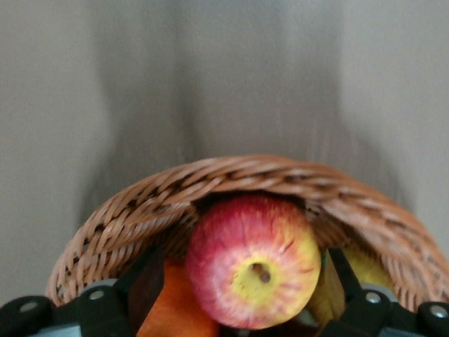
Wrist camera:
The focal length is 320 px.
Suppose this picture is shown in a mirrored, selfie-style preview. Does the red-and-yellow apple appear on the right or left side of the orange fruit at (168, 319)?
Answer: left
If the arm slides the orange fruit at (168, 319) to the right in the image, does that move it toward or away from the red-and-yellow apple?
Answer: toward
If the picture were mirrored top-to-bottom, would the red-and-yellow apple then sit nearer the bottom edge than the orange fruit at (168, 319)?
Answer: yes
